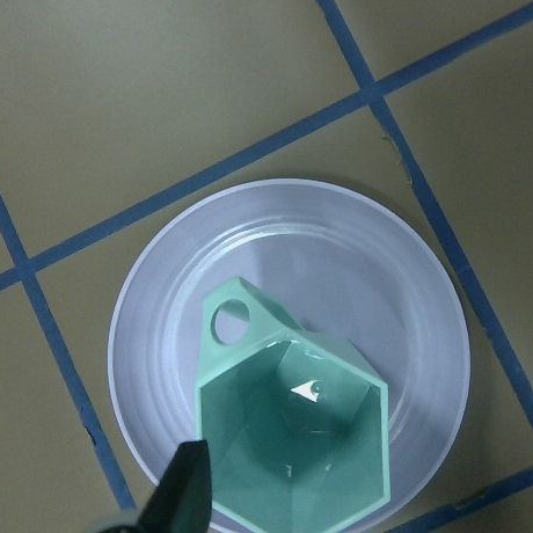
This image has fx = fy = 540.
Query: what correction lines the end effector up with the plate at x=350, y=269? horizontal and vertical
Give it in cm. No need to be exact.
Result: 0 centimeters left; 3 centimeters up.
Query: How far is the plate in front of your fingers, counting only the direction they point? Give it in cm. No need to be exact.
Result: 15 centimeters.
